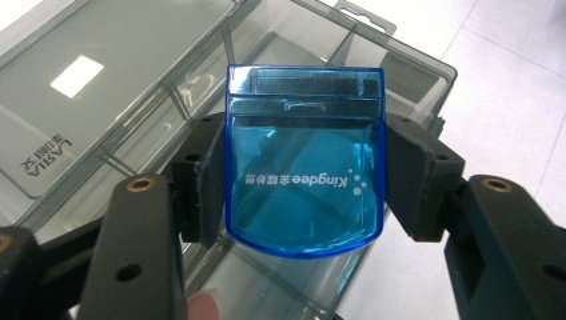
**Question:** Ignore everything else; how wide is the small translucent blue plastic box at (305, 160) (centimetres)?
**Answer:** 5.3 cm.

